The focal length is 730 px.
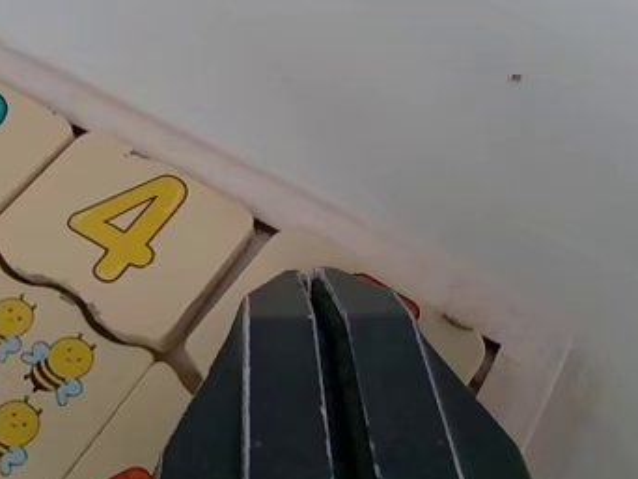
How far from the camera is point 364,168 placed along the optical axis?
12.4 cm

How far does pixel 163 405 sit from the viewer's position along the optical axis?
3.88 inches

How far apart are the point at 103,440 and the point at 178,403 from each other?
0.011 m

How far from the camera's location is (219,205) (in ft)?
0.381

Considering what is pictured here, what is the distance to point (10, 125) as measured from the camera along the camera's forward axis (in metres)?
0.123

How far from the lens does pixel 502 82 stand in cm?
13.6

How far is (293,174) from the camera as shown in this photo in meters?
0.123

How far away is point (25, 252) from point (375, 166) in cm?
5.9

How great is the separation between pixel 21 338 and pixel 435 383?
0.204 ft

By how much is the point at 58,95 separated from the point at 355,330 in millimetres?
80

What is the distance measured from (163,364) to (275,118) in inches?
1.97

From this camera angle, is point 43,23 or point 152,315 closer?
point 152,315

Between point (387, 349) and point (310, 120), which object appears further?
point (310, 120)

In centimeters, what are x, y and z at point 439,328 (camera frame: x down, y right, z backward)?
(1.3, 1.7, -10.8)

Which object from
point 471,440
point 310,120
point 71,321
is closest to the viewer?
point 471,440

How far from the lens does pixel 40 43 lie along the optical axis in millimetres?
137

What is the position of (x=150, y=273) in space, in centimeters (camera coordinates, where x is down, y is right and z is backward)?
(0.5, -2.6, -10.9)

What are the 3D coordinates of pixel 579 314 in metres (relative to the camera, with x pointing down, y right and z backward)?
(0.011, 0.038, -0.112)

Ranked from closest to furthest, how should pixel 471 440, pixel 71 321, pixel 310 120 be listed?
pixel 471 440 < pixel 71 321 < pixel 310 120

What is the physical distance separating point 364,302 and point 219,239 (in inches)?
1.27

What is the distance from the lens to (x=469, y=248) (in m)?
0.116

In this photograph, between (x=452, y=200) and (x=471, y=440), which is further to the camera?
(x=452, y=200)

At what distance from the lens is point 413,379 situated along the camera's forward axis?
0.072 m
